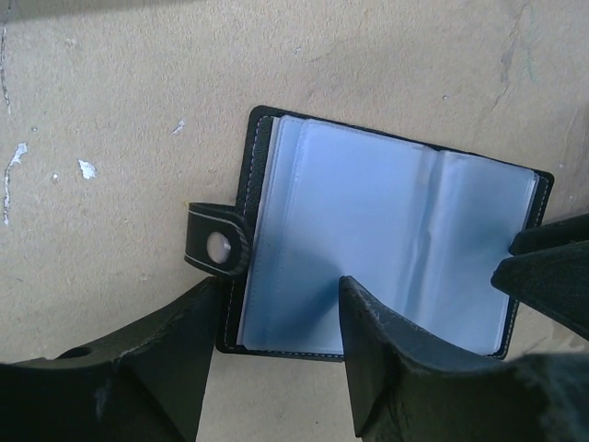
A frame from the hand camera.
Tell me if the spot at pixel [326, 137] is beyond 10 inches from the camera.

nope

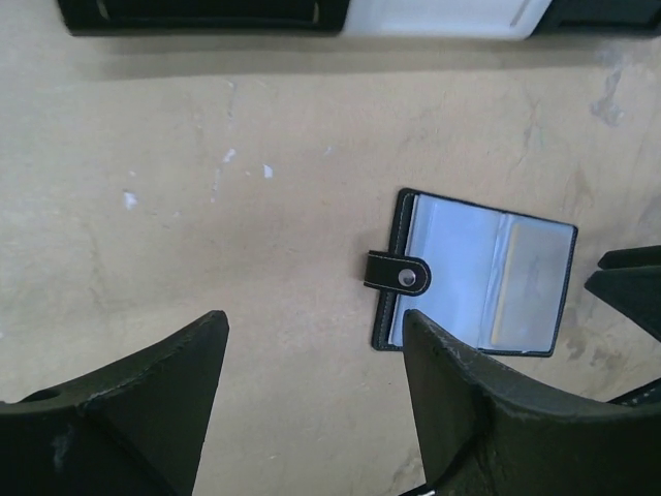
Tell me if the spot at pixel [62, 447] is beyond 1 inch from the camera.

yep

